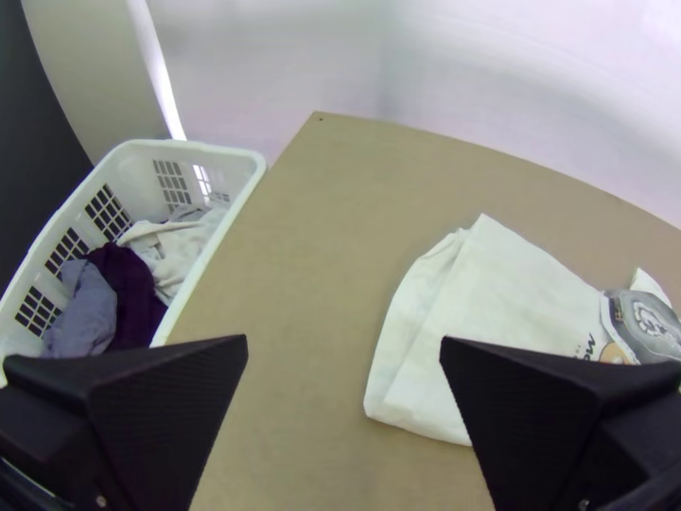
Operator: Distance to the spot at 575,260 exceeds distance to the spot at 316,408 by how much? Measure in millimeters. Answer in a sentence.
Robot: It's 88 millimetres farther away.
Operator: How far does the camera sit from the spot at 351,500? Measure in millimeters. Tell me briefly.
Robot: 232 millimetres or so.
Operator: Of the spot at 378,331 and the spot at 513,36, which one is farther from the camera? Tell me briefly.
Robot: The spot at 513,36.
